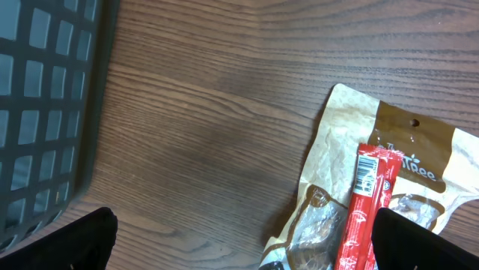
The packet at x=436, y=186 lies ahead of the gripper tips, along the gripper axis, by 95 millimetres.
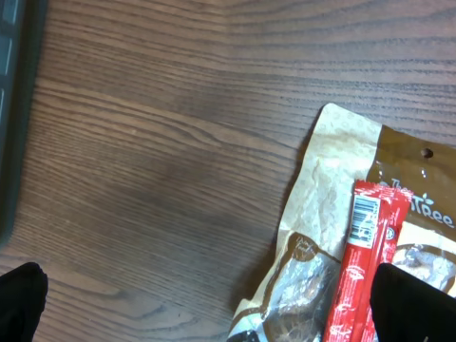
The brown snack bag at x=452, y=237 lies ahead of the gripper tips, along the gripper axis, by 95 millimetres.
